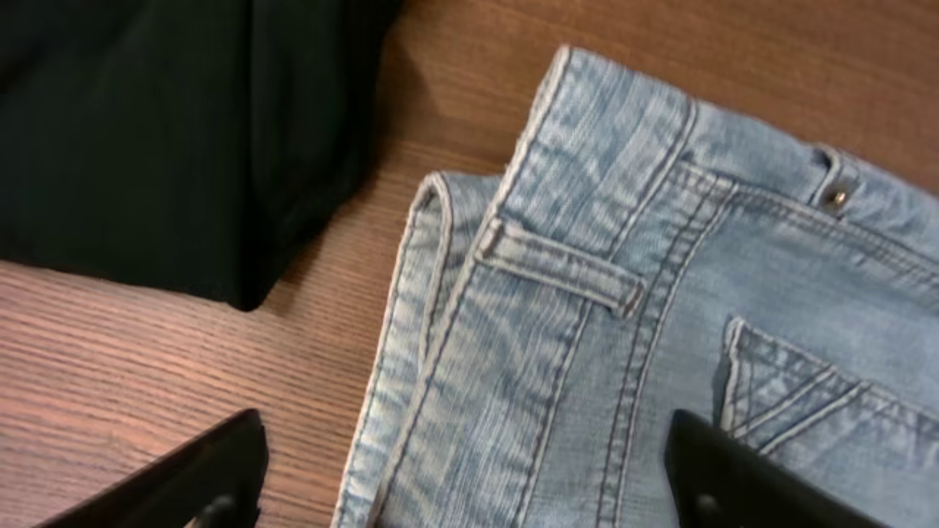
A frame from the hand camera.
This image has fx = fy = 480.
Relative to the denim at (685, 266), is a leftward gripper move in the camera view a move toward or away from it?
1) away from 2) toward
1
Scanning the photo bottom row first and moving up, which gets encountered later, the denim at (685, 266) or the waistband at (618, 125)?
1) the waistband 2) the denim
1
